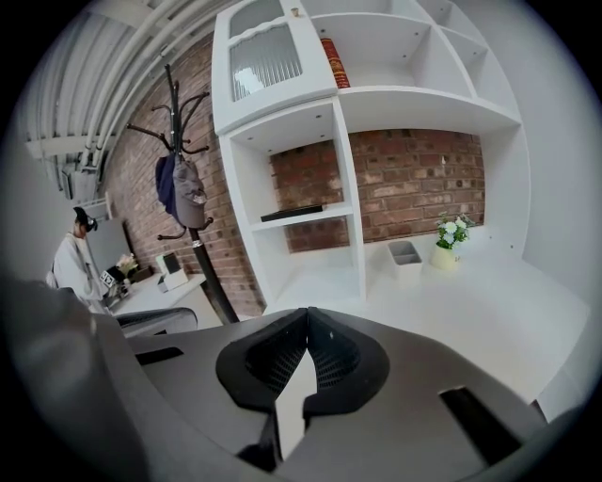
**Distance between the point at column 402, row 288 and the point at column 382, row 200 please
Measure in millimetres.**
362 millimetres

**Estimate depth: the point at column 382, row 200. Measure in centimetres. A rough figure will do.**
54 centimetres

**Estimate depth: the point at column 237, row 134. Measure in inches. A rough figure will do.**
11 inches

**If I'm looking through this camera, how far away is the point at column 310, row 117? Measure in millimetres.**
274 millimetres

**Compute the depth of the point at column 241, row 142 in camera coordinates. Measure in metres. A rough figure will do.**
0.32 metres

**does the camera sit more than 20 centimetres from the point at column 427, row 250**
yep

